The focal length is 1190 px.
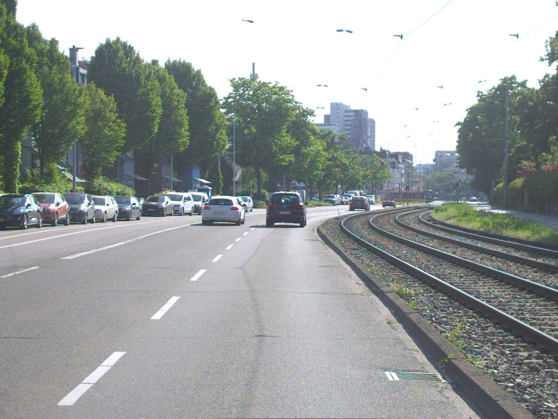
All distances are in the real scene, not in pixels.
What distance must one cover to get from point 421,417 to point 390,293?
9704mm

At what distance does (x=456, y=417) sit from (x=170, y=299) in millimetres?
9219

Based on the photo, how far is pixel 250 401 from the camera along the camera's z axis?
8865mm

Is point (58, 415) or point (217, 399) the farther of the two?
point (217, 399)

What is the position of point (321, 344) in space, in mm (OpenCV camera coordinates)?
(444, 1405, 12576)

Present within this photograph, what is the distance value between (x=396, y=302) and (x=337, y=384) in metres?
7.27

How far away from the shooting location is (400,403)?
353 inches

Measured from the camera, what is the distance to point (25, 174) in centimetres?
6234

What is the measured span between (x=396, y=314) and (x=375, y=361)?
4.56 meters

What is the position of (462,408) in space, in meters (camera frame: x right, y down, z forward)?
(1.37, 1.47, 8.91)

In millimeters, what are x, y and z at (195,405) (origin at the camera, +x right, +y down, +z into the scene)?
(-613, 1417, 8732)

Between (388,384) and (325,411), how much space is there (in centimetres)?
157

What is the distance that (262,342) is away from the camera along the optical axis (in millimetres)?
12465

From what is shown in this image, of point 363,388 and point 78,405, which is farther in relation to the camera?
point 363,388

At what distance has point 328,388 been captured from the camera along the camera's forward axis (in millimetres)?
9718

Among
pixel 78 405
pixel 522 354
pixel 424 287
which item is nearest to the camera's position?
pixel 78 405

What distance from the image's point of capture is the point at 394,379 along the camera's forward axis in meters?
10.3

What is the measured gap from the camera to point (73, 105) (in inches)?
2781

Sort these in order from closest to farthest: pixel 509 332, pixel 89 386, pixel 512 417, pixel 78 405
pixel 512 417 → pixel 78 405 → pixel 89 386 → pixel 509 332

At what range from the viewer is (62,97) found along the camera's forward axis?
69.7 metres

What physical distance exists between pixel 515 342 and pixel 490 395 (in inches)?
175

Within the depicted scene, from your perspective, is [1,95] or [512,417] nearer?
[512,417]

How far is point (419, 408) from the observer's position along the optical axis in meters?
8.74
